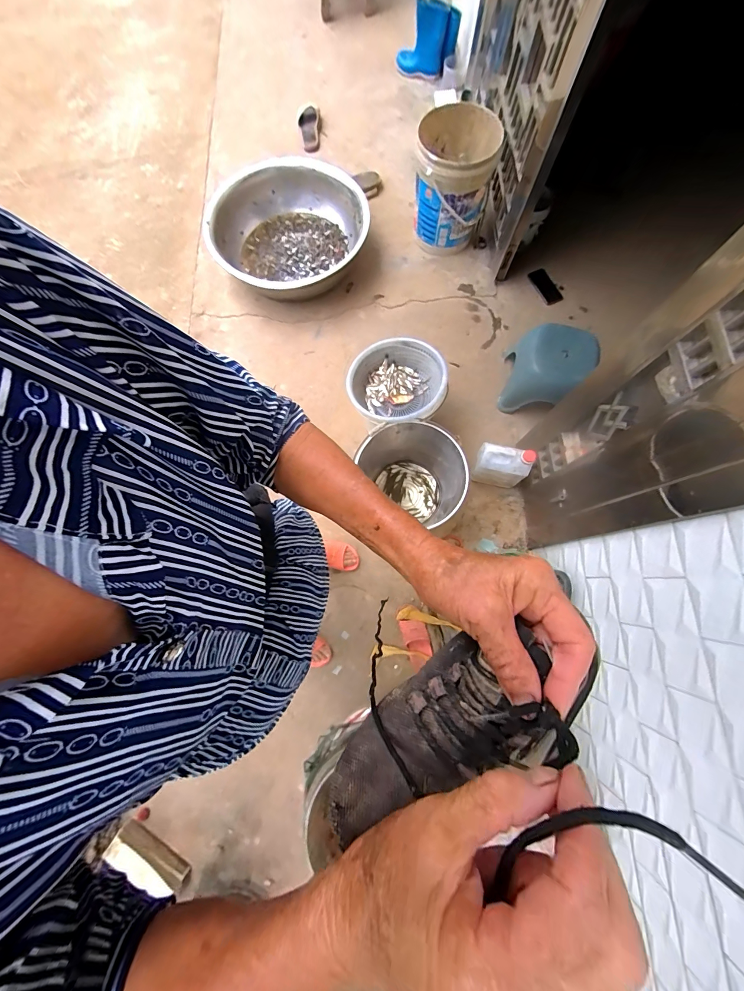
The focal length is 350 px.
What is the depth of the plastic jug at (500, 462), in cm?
116.7
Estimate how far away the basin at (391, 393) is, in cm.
112.2
